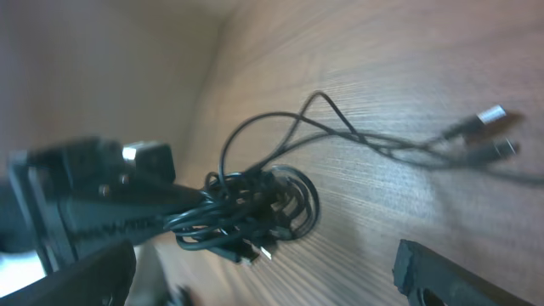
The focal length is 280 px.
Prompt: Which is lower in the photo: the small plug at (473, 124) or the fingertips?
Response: the fingertips

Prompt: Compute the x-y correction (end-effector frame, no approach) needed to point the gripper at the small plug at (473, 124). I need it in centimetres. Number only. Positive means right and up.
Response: (+13.9, +1.1)

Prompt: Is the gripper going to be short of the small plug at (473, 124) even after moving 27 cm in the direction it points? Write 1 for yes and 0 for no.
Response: 0

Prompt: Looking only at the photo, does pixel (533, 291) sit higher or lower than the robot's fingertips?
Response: lower

